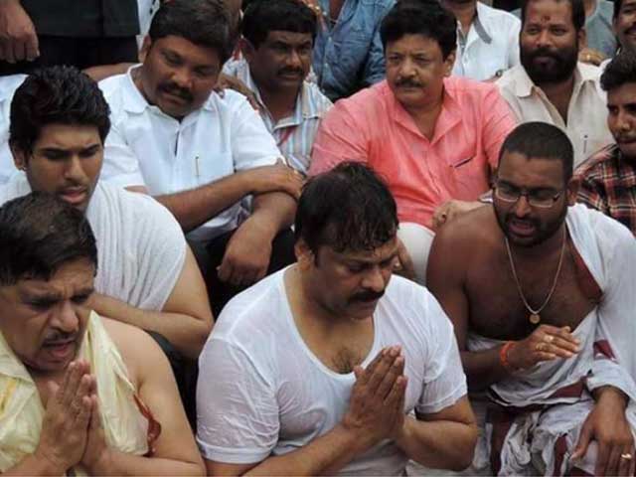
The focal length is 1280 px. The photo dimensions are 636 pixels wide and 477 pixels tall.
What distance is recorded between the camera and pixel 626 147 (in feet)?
16.6

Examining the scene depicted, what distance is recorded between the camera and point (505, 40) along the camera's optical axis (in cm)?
640

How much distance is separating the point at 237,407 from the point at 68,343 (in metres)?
0.51

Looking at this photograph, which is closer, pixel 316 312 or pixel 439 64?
pixel 316 312

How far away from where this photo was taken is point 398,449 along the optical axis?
371cm

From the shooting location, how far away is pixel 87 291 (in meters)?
3.24

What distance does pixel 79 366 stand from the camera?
3.10 m

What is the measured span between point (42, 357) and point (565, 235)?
1.96 meters

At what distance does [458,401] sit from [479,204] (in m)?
1.26

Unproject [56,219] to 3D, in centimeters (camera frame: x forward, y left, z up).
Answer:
(323, 66, 5)

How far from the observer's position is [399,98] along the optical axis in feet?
17.4

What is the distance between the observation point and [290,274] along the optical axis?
3.67 m

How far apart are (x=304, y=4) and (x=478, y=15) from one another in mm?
1230

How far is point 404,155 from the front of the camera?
527cm

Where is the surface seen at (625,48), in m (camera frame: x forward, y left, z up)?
(6.09, -1.47, 0.91)

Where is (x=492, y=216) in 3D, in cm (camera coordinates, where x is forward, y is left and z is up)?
(445, -61, 8)

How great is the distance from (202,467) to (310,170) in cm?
211

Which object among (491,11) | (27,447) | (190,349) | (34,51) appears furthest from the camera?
(491,11)

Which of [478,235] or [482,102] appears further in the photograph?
[482,102]

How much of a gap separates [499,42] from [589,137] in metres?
0.94

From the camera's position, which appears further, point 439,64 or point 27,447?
point 439,64

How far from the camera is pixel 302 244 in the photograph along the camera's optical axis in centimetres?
357

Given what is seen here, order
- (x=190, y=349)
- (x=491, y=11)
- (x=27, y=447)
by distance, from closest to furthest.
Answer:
(x=27, y=447), (x=190, y=349), (x=491, y=11)
